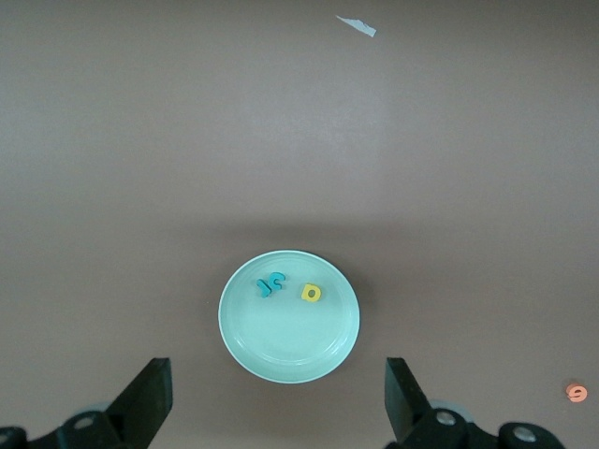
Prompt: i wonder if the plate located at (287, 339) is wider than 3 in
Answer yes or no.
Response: yes

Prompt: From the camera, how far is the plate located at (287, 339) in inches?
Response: 21.0 in

